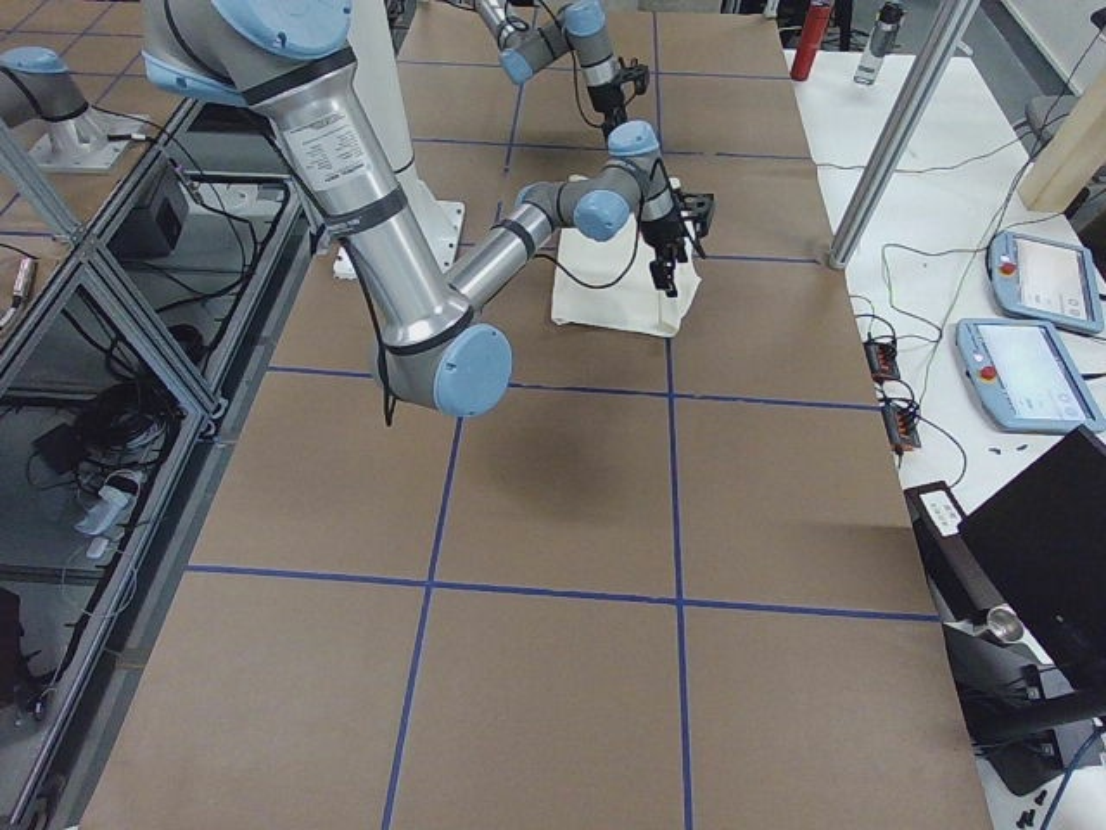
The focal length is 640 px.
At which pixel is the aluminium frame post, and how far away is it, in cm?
(901, 142), 116.7 cm
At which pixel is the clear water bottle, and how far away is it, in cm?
(882, 37), 197.7 cm
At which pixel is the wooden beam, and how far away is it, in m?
(1074, 154), 1.583 m
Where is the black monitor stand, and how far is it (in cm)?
(1018, 581), 93.1 cm
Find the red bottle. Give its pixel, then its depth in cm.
(813, 31), 197.5 cm
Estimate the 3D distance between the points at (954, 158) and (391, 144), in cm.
163.6
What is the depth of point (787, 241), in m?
1.500
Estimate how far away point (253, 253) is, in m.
2.469
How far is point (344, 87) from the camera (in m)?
0.614
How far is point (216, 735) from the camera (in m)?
0.900
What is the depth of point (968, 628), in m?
1.070
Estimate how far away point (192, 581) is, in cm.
102.4
